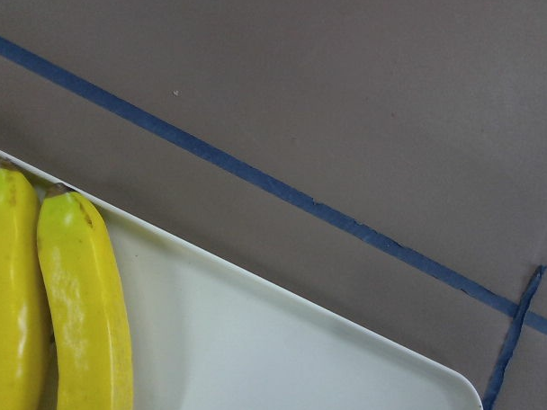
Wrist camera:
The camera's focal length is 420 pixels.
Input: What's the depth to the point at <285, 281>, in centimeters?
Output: 26.1
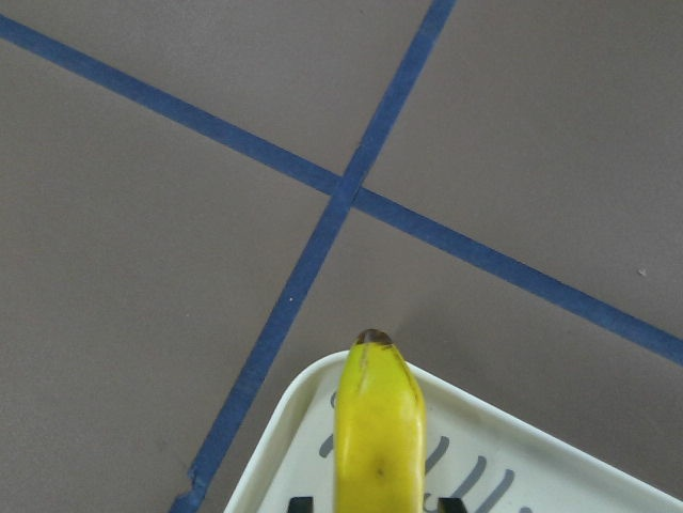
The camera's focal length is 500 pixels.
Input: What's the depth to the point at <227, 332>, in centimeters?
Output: 20.7
